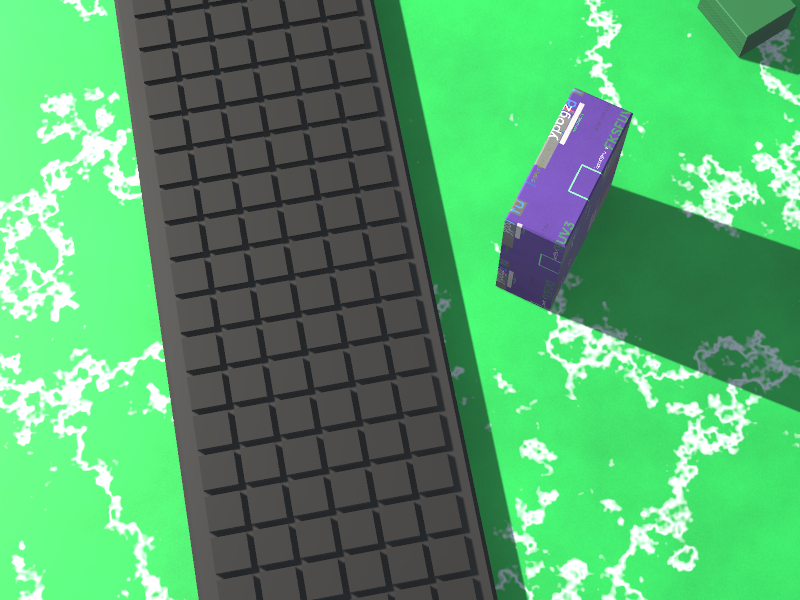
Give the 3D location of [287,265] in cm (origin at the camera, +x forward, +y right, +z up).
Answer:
(70.4, -5.4, 1.6)

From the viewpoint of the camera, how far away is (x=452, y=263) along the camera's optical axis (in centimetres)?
71.8

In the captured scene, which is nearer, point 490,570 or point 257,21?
point 490,570

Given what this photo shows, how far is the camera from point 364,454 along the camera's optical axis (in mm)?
674

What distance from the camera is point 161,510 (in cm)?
68.0

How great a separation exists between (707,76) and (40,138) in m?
0.338

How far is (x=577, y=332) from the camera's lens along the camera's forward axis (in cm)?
70.6

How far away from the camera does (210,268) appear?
2.310 feet

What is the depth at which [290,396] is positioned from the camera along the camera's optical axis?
2.240ft

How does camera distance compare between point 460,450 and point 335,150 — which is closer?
point 460,450

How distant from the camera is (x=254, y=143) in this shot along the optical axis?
0.722m

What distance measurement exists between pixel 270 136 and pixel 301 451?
158mm

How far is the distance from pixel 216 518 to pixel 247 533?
0.015 m

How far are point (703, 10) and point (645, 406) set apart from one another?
0.212 m

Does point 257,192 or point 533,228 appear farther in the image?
point 257,192

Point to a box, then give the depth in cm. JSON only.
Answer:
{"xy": [561, 198], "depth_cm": 63.6}

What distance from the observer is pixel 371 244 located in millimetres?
704

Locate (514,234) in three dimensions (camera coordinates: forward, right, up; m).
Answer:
(0.643, 0.050, 0.028)
